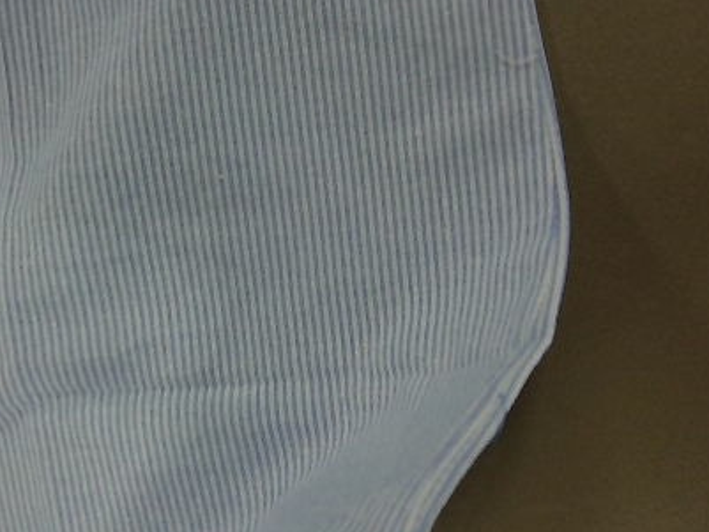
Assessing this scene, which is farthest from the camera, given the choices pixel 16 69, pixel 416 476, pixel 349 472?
pixel 16 69

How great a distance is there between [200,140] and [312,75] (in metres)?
0.03

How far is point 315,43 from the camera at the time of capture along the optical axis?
0.21 meters

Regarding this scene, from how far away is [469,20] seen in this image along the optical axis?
0.21m

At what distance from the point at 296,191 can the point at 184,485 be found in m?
0.09

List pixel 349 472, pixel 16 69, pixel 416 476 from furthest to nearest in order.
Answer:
pixel 16 69 → pixel 349 472 → pixel 416 476

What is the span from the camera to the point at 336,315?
0.724 feet

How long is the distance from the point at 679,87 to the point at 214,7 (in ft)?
0.40

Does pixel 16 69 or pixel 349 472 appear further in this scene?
pixel 16 69

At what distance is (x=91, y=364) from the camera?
220 mm

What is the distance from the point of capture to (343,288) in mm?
220

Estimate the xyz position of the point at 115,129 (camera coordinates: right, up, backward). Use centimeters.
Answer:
(-6.3, 3.6, -21.1)

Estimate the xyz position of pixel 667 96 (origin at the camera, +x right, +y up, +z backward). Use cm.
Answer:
(7.9, 4.3, -21.2)

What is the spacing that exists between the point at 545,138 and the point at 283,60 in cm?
7.1

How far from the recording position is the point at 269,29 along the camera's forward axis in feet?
0.70

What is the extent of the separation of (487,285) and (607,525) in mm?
70

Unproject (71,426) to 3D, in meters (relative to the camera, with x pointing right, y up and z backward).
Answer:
(-0.078, -0.044, -0.223)

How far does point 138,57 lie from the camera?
21.4 centimetres

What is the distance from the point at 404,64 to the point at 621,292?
81mm

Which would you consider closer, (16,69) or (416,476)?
(416,476)

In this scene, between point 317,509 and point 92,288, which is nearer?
point 317,509

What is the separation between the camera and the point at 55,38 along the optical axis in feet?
0.72

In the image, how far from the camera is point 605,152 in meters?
0.21
